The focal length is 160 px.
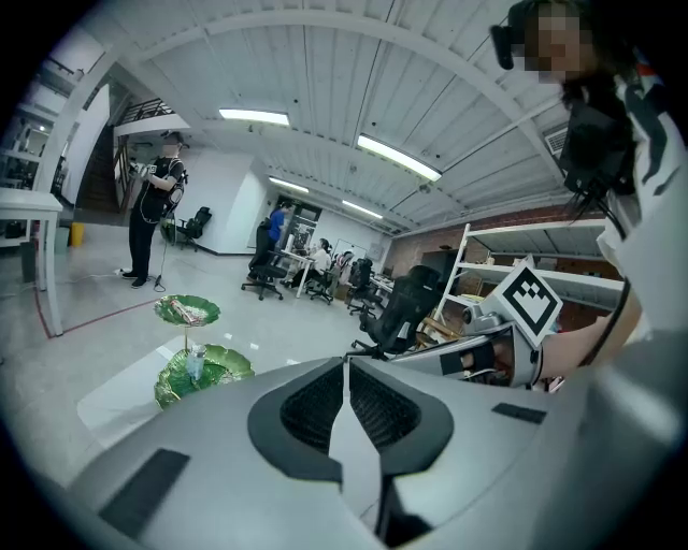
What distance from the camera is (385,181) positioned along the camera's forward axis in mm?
3078

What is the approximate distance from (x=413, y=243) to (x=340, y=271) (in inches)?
97.25

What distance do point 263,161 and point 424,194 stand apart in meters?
4.254

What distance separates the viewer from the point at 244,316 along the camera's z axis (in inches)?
63.12

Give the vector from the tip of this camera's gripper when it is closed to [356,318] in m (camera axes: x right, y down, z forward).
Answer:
(0.173, 0.703, 2.886)

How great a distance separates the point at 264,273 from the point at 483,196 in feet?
12.319

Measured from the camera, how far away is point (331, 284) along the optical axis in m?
3.117

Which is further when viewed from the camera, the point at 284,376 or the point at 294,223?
the point at 294,223

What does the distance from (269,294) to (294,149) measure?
120.47 inches

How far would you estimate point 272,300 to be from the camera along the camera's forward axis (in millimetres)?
2350

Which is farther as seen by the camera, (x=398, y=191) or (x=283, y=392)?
(x=398, y=191)

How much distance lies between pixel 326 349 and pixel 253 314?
944 millimetres

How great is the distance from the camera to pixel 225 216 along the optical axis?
3.320m

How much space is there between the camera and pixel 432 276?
1245 millimetres

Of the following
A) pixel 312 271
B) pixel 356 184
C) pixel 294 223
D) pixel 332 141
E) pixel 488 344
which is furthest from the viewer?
pixel 294 223

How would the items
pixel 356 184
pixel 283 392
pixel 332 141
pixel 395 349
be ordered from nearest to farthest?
pixel 283 392 < pixel 395 349 < pixel 332 141 < pixel 356 184

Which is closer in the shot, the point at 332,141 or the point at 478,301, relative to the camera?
the point at 478,301

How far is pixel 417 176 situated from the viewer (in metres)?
2.496

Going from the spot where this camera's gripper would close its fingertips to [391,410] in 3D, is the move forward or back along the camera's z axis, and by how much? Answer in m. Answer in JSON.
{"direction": "back", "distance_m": 0.042}

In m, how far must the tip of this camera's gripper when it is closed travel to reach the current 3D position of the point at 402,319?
1.359

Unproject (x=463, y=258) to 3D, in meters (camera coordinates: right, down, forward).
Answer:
(1.499, -0.258, 1.811)

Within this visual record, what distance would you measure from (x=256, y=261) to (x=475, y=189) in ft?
12.134

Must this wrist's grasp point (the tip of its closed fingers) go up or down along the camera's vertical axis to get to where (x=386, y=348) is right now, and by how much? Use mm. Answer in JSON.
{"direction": "down", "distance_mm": 563}

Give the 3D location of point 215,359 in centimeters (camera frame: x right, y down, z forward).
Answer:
(-33.0, 20.4, 31.8)

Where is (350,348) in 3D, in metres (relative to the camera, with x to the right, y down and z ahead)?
(0.050, 0.837, 1.840)

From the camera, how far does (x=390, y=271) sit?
457.5cm

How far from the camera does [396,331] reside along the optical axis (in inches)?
52.68
